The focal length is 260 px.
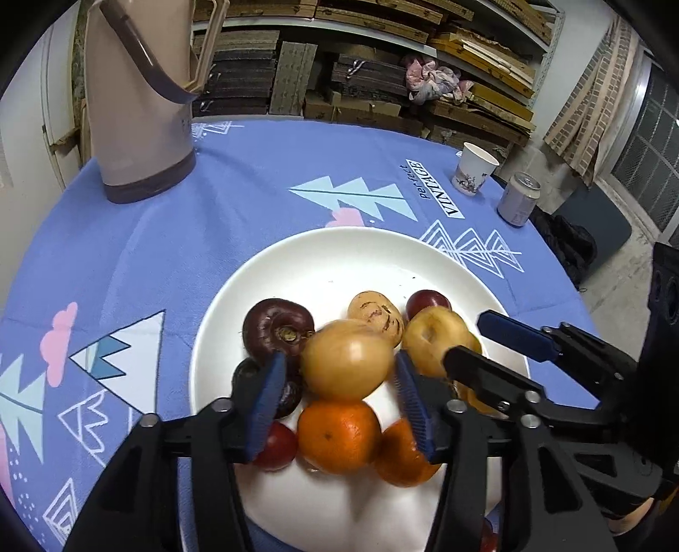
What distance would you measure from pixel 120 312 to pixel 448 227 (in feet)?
1.303

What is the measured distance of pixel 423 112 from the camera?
3.520 feet

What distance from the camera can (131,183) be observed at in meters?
0.236

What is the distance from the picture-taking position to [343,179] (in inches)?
13.83

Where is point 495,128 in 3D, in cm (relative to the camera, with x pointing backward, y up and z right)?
(-107.2, 90.3, 87.4)

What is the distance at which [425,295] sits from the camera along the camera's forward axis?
19.1cm

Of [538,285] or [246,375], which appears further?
[538,285]

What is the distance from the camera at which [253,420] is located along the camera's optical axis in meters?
0.072

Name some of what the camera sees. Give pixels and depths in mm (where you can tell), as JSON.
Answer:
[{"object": "can", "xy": [518, 200], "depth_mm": 359}, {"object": "blurred yellow fruit", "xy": [348, 361], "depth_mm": 113}, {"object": "paper cup", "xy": [473, 170], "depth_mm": 382}, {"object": "white plate", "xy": [340, 242], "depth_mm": 227}, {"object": "red plum", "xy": [429, 299], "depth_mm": 189}, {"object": "tall beige thermos", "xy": [140, 106]}]

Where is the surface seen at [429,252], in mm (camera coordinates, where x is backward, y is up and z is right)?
(-237, 35, 84)

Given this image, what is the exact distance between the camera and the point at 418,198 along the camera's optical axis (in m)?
0.366

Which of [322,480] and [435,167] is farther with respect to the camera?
[435,167]

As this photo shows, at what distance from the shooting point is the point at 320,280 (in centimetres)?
22.0

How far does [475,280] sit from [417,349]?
11.5 cm

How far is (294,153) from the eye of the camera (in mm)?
373

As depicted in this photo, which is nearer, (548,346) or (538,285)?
(548,346)

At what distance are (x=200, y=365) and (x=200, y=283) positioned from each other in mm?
96

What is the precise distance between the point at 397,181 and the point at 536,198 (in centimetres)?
25.8
